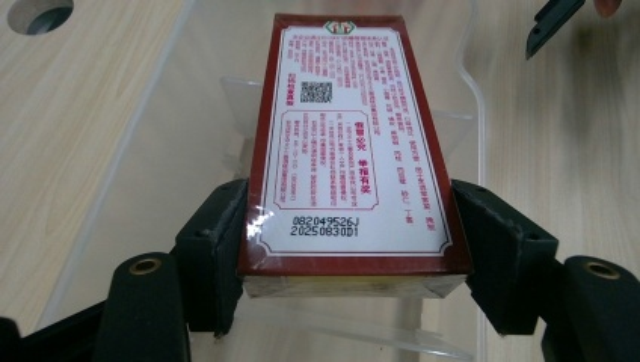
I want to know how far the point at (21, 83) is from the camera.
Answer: It's 233 mm away.
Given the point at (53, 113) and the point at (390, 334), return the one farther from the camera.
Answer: It would be the point at (53, 113).
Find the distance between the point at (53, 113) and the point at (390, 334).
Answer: Around 261 mm.
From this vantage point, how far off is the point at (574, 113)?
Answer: 227 mm.
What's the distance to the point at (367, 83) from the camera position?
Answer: Looks like 104 mm.
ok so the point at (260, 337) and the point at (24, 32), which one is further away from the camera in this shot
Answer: The point at (24, 32) is farther.
